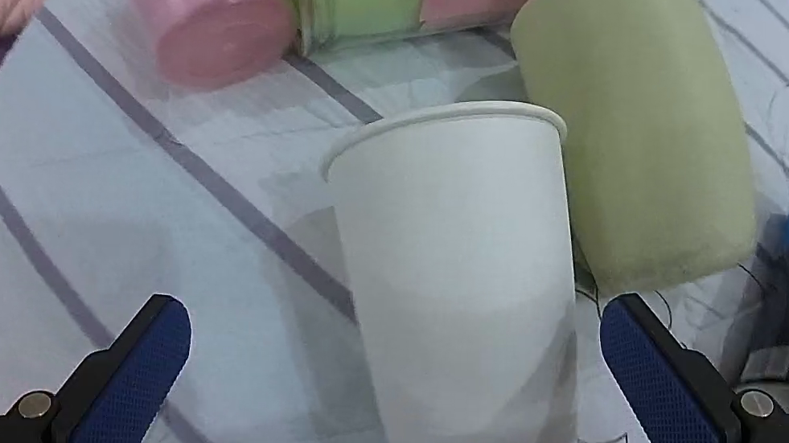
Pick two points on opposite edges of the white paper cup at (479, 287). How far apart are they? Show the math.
Actual span ≈ 5.4 cm
Edges: (353, 294), (572, 283)
Span in the image = √((572 − 353)² + (294 − 283)²) = 219 px
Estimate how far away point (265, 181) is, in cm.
17.0
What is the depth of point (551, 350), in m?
0.106
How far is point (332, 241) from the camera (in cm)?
16.4
